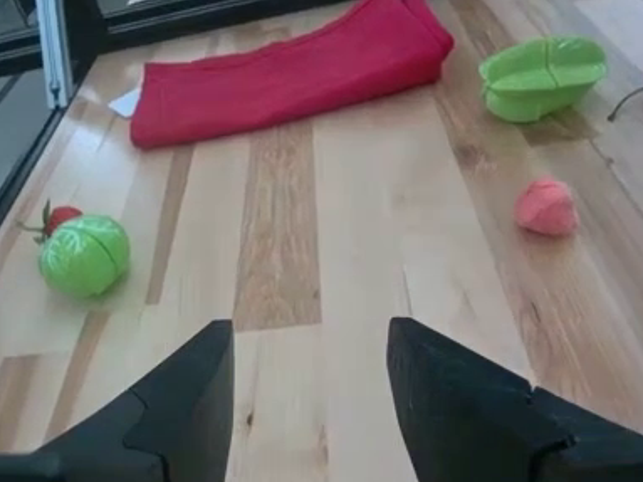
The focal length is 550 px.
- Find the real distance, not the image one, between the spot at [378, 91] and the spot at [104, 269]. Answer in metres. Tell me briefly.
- Somewhere around 0.23m.
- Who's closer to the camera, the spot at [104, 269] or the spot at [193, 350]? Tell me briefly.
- The spot at [193, 350], it seems.
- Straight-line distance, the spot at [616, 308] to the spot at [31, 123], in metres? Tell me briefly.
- Approximately 0.48m.
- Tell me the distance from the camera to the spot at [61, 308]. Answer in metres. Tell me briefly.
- Close to 0.30m.
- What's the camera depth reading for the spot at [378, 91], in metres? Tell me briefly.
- Somewhere near 0.40m.
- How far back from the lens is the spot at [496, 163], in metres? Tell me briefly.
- I'd say 0.34m.
